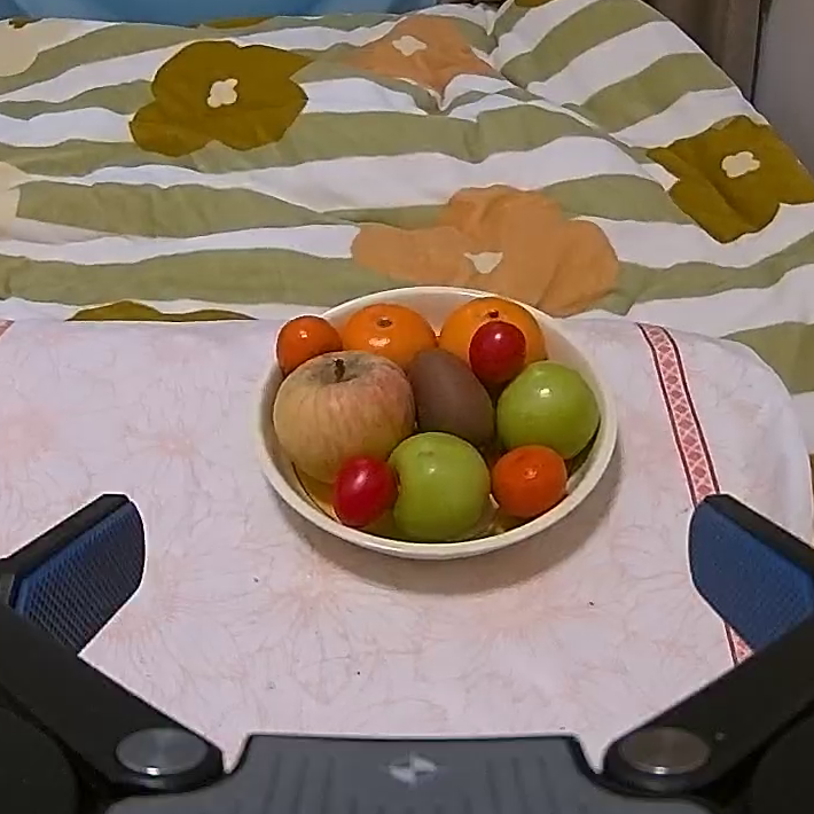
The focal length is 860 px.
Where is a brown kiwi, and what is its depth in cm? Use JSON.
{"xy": [451, 399], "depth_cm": 44.5}
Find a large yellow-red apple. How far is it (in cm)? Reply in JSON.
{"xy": [342, 405], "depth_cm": 42.2}
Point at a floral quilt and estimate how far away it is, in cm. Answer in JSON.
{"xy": [553, 146], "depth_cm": 102.2}
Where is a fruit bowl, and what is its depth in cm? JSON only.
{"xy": [495, 534], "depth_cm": 39.4}
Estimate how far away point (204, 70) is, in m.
1.17
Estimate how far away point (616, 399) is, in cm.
51.4
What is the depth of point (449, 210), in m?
0.98
